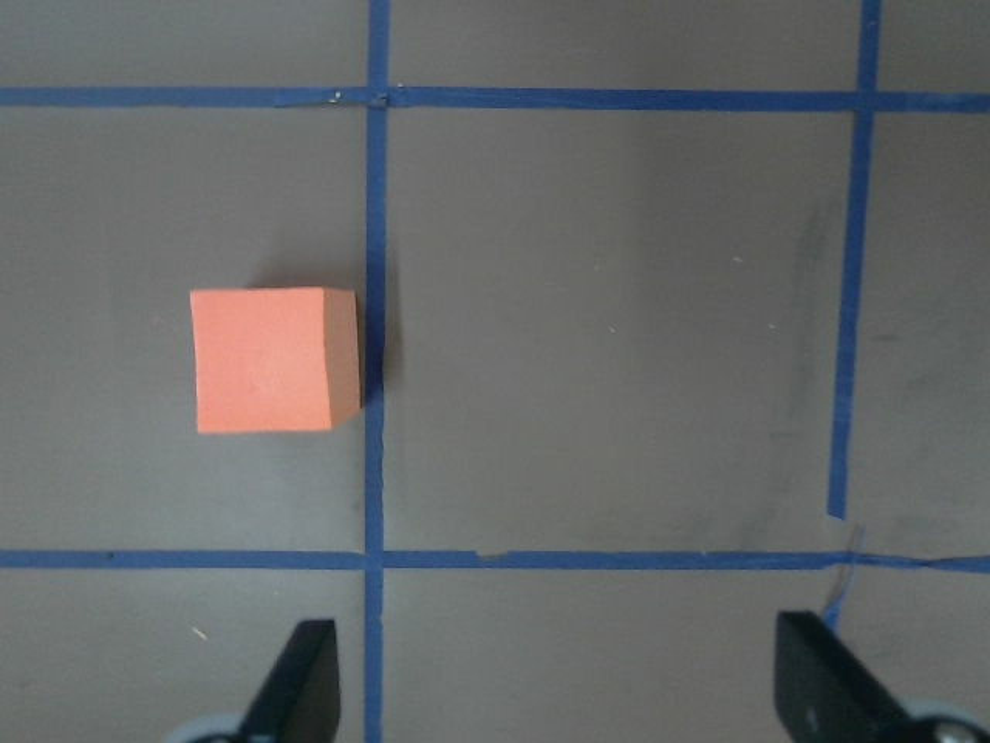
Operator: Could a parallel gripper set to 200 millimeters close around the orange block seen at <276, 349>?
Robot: yep
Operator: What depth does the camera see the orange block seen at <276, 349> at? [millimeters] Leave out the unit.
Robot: 310
